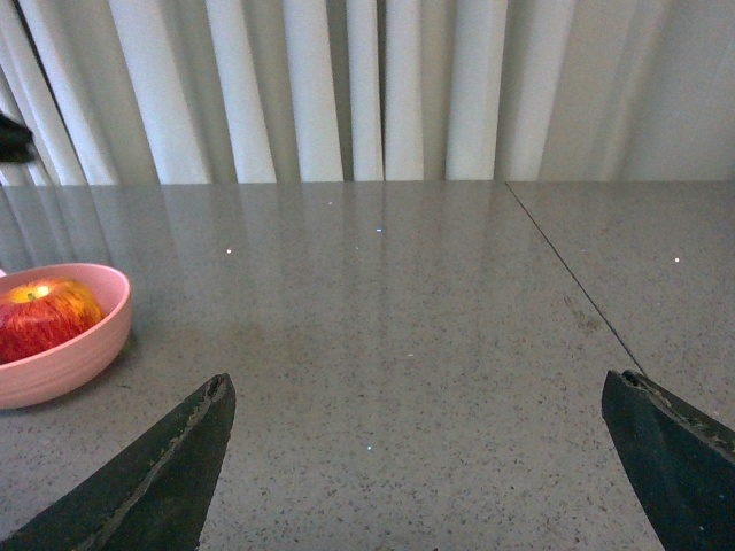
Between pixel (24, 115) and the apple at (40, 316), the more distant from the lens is pixel (24, 115).
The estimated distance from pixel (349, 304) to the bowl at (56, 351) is 22 cm.
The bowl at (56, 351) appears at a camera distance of 27 cm.
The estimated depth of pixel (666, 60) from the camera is 65 cm.
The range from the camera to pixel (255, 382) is 33 cm.
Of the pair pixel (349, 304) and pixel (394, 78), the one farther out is pixel (394, 78).
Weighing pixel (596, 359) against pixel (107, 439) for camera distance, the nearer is pixel (107, 439).
